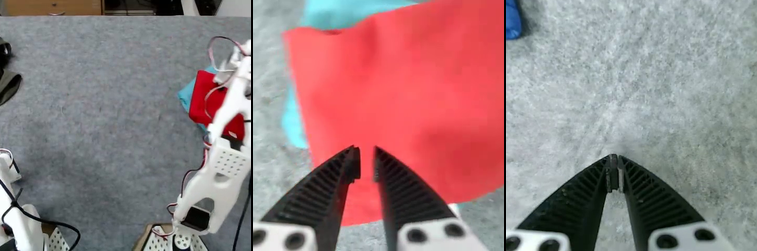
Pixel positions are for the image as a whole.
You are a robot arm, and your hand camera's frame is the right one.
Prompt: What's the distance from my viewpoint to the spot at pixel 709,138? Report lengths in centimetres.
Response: approx. 12.7 centimetres

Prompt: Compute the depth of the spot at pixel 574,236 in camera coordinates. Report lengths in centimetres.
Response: approx. 7.7 centimetres

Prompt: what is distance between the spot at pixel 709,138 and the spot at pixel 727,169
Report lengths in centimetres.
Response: approx. 2.0 centimetres

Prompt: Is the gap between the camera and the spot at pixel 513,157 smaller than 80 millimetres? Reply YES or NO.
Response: NO

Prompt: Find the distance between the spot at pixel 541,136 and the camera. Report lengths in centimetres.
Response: approx. 12.9 centimetres

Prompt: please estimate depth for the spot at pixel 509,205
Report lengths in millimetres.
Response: approx. 138 millimetres

